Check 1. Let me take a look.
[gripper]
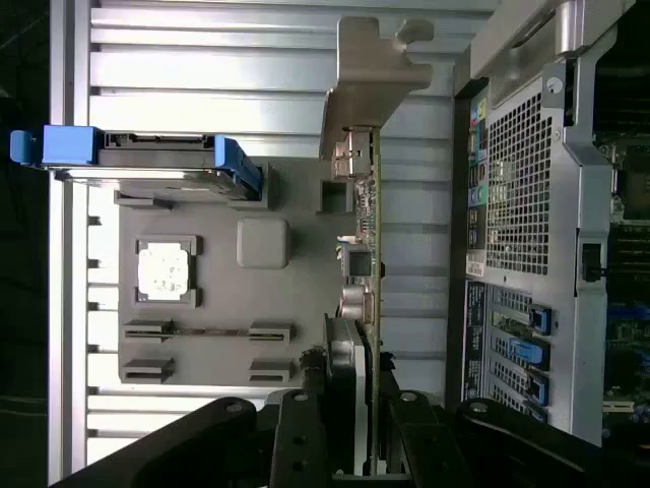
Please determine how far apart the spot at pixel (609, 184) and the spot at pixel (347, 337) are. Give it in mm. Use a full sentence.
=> The distance of the spot at pixel (609, 184) from the spot at pixel (347, 337) is about 165 mm.
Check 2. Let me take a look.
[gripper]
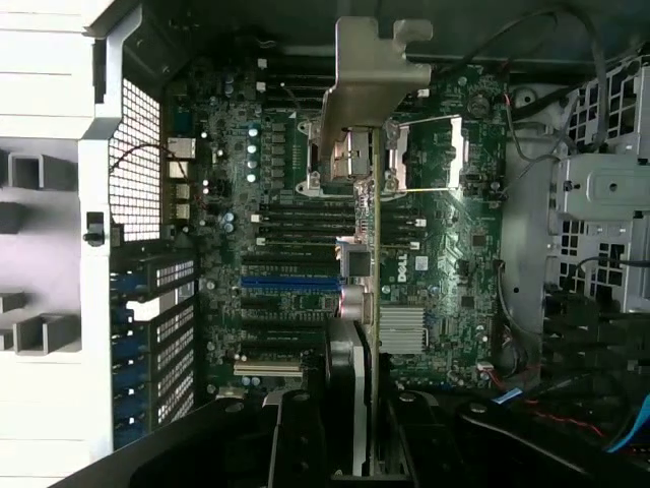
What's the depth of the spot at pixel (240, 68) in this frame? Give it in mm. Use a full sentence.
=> From where the picture was taken, the spot at pixel (240, 68) is about 361 mm away.
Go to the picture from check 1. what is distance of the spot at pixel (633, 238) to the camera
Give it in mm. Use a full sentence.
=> The camera is separated from the spot at pixel (633, 238) by 351 mm.
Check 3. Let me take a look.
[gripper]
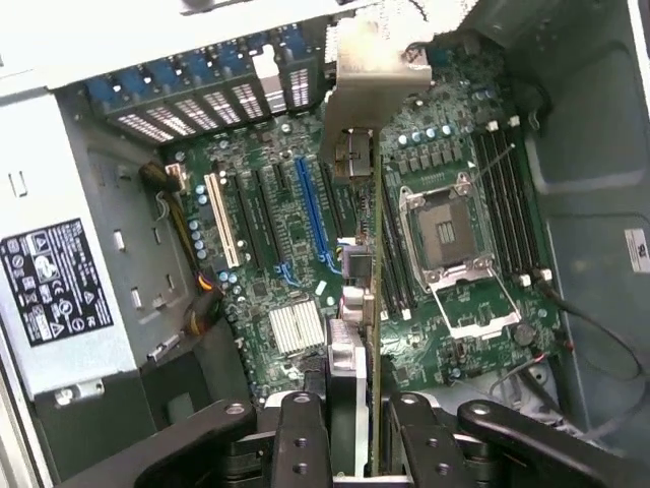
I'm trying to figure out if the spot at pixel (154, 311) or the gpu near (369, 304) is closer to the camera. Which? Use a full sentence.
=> Comparing the spot at pixel (154, 311) with the gpu near (369, 304), the nearer to the camera is the gpu near (369, 304).
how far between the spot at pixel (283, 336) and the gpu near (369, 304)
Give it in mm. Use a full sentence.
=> The distance separating the spot at pixel (283, 336) and the gpu near (369, 304) is roughly 249 mm.
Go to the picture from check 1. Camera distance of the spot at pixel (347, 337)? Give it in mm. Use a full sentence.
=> Looking through the camera, the spot at pixel (347, 337) is about 134 mm away.
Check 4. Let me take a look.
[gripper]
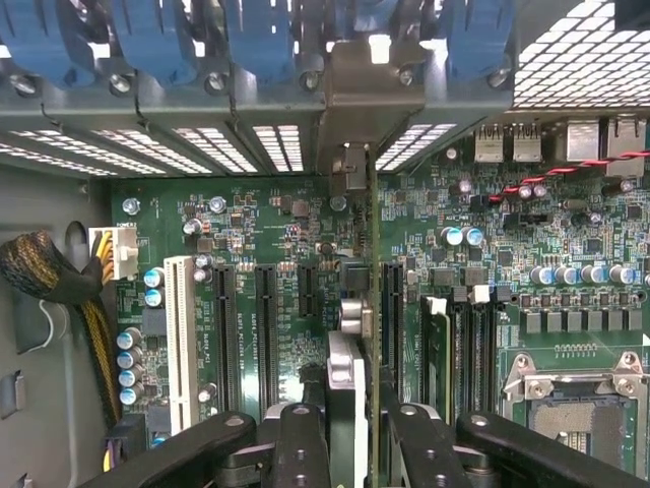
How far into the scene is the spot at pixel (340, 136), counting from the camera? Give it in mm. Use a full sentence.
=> Along the camera's viewing axis, the spot at pixel (340, 136) is 110 mm out.
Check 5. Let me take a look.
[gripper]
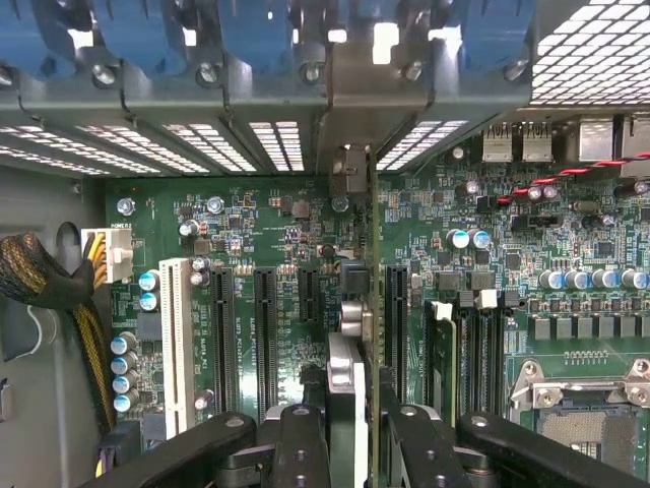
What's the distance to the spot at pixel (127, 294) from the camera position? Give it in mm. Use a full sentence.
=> The distance between the lens and the spot at pixel (127, 294) is 188 mm.
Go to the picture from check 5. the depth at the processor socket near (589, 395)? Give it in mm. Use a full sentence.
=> The estimated depth of the processor socket near (589, 395) from the camera is 195 mm.
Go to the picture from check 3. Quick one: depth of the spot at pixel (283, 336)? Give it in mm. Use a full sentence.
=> The camera is separated from the spot at pixel (283, 336) by 371 mm.
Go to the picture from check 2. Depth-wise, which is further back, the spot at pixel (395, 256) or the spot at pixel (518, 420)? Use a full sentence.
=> Of the spot at pixel (395, 256) and the spot at pixel (518, 420), the one sitting further away is the spot at pixel (395, 256).
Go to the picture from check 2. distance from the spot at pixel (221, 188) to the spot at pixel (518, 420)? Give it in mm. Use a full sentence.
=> Going straight from the spot at pixel (221, 188) to the spot at pixel (518, 420) covers 315 mm.
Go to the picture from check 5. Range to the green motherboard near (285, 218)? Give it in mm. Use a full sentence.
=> The range from the camera to the green motherboard near (285, 218) is 189 mm.
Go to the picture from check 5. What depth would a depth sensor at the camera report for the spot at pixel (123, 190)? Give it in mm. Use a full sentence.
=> The estimated depth of the spot at pixel (123, 190) from the camera is 186 mm.
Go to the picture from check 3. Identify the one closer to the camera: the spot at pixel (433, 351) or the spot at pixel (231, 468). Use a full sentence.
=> Of the spot at pixel (433, 351) and the spot at pixel (231, 468), the lower depth value goes to the spot at pixel (231, 468).
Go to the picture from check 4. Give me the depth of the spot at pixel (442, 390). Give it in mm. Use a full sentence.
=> The photo places the spot at pixel (442, 390) at a depth of 189 mm.
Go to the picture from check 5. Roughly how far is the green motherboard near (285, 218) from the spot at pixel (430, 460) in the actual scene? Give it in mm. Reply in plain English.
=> Straight-line distance, the green motherboard near (285, 218) to the spot at pixel (430, 460): 128 mm.
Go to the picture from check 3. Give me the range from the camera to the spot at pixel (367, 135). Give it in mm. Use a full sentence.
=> The depth at the spot at pixel (367, 135) is 124 mm.
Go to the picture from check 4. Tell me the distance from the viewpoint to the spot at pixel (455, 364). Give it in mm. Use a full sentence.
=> The camera sees the spot at pixel (455, 364) at a depth of 199 mm.
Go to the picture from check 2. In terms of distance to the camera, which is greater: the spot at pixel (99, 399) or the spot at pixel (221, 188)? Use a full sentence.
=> Between the spot at pixel (221, 188) and the spot at pixel (99, 399), the one that lies farther from the camera is the spot at pixel (221, 188).
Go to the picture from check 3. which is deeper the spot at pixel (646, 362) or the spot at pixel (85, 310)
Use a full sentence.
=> Of the spot at pixel (646, 362) and the spot at pixel (85, 310), the one farther from the camera is the spot at pixel (646, 362).
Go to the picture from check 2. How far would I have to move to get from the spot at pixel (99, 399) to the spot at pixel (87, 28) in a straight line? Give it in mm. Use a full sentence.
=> The straight-line distance between the spot at pixel (99, 399) and the spot at pixel (87, 28) is 210 mm.
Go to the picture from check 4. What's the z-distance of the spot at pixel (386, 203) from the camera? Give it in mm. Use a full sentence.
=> The estimated depth of the spot at pixel (386, 203) from the camera is 196 mm.
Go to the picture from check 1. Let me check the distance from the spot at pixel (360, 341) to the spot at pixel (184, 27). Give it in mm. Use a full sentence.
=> Between the spot at pixel (360, 341) and the spot at pixel (184, 27), the distance is 359 mm.
